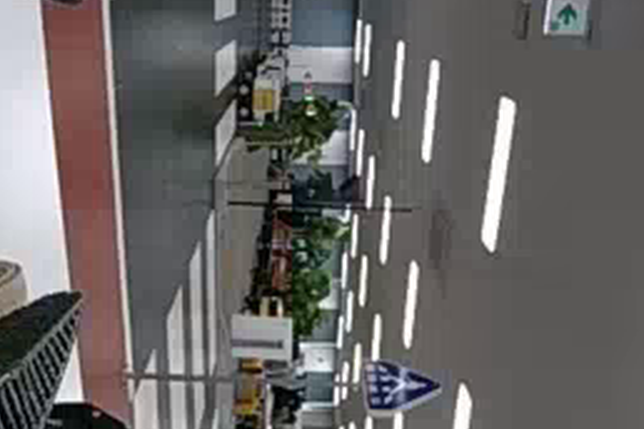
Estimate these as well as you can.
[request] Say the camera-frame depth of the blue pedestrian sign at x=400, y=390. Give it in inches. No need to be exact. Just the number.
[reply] 132
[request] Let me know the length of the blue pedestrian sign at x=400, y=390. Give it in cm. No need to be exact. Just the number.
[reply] 49
